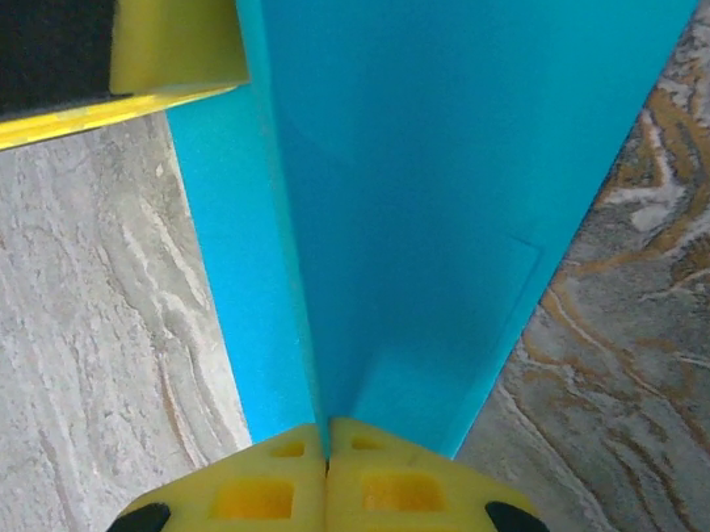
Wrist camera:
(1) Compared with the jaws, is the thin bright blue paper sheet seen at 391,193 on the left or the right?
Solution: Right.
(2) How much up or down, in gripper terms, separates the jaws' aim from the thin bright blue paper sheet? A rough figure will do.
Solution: Up: 4 centimetres.
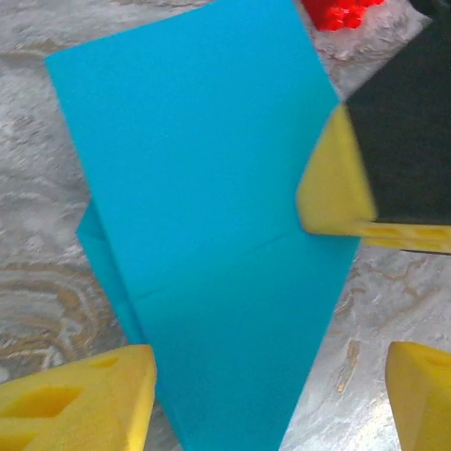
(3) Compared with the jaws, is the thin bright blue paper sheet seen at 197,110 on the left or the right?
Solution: Left.
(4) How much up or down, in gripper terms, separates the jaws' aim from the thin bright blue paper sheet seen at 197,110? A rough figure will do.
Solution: Up: 5 centimetres.
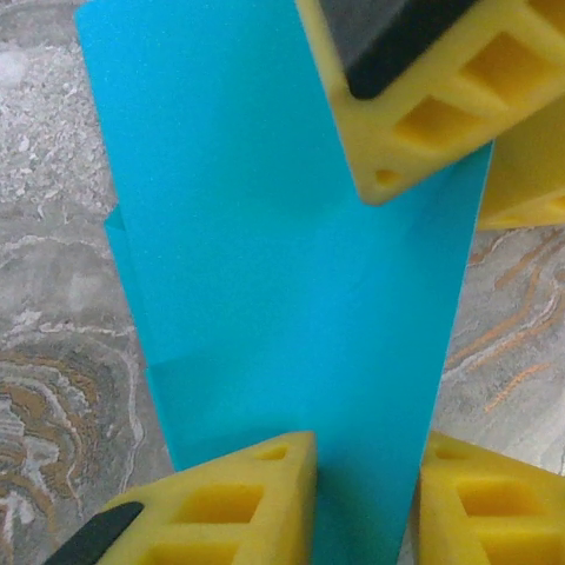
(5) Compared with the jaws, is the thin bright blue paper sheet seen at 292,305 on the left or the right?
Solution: Left.
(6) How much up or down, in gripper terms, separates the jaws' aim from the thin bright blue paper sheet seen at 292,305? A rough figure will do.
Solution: Up: 2 centimetres.
